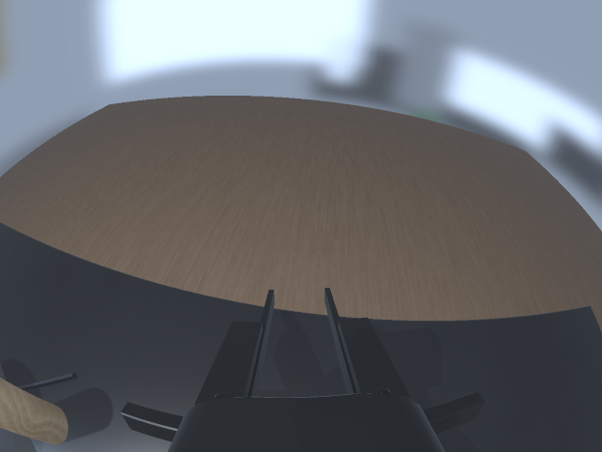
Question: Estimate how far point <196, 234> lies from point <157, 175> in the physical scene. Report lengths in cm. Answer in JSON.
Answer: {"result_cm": 86}

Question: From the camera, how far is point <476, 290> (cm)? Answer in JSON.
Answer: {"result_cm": 117}

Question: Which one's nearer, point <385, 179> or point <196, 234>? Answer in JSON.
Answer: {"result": "point <196, 234>"}

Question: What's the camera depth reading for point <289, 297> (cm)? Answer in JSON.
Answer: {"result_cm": 112}

